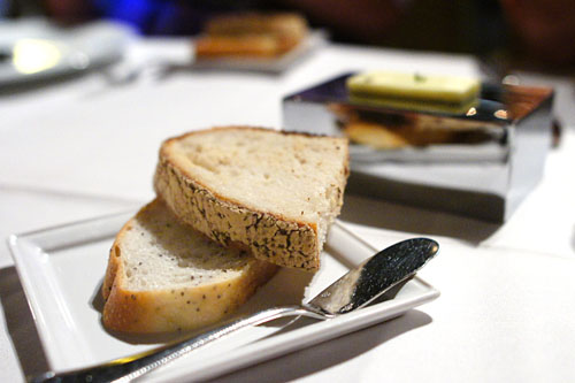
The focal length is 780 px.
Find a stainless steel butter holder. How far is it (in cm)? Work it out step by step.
Location: (439, 147)
Endpoints: (283, 124), (543, 159)
Apparent size = √((543 - 283)² + (159 - 124)²) = 262 px
Real size ≈ 14.3 cm
Distance = focal length × real size / apparent size = 780 × 14.3 / 262 = 42.6 cm
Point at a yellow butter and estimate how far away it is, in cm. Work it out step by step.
Location: (414, 86)
Endpoints: (347, 83), (478, 91)
Apparent size = √((478 - 347)² + (91 - 83)²) = 131 px
Real size ≈ 7.4 cm
Distance = focal length × real size / apparent size = 780 × 7.4 / 131 = 44.1 cm
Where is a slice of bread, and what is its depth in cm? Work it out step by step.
Location: (258, 189)
Endpoints: (156, 168), (340, 205)
Apparent size = √((340 - 156)² + (205 - 168)²) = 188 px
Real size ≈ 8.8 cm
Distance = focal length × real size / apparent size = 780 × 8.8 / 188 = 36.5 cm
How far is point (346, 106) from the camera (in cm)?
44.4
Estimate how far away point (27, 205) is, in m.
0.46
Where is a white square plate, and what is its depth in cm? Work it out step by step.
Location: (89, 343)
Endpoints: (27, 295), (434, 298)
Apparent size = √((434 - 27)² + (298 - 295)²) = 407 px
Real size ≈ 17.1 cm
Distance = focal length × real size / apparent size = 780 × 17.1 / 407 = 32.8 cm
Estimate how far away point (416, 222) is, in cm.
41.5
